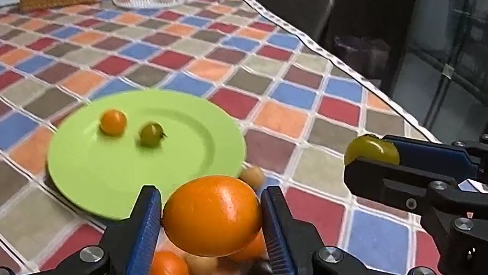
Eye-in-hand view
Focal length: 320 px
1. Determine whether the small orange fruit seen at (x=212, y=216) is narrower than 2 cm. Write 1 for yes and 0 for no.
0
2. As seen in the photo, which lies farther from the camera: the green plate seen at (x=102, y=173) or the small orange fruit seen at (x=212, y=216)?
the green plate
